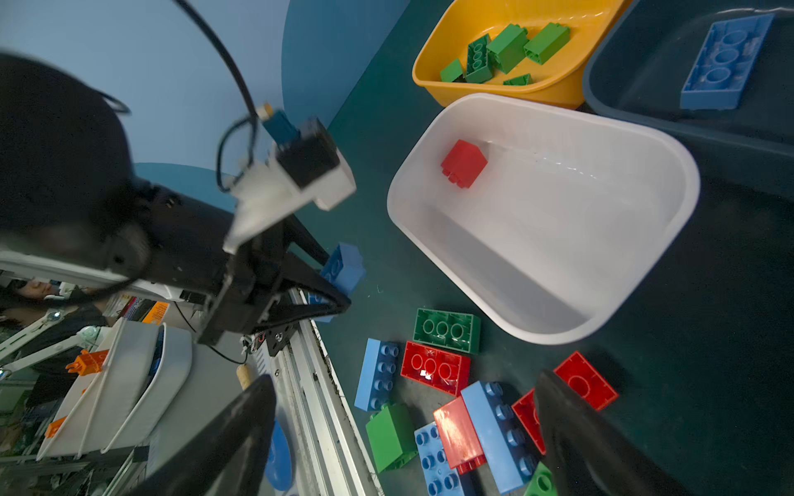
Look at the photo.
- Find the real distance, not the image one, between the red block located at <464, 162> and the yellow tub located at <472, 17>.
Options: 90.8 cm | 46.9 cm | 24.3 cm | 12.6 cm
- 24.3 cm
- How far does the yellow tub lie from the point of view of this shot?
Options: 21.9 cm | 79.4 cm | 41.7 cm | 151.4 cm
- 41.7 cm
- How far back from the lens is the long blue brick located at <379, 367>?
Options: 62.3 cm | 29.0 cm | 91.3 cm | 42.5 cm
- 29.0 cm
- Can I get the width of the long blue brick located at <379, 367>?
Options: 1.6 cm | 2.4 cm | 1.1 cm | 3.5 cm
- 3.5 cm
- Test: the red block located at <464, 162> width greater than 3 cm?
Options: No | Yes
- Yes
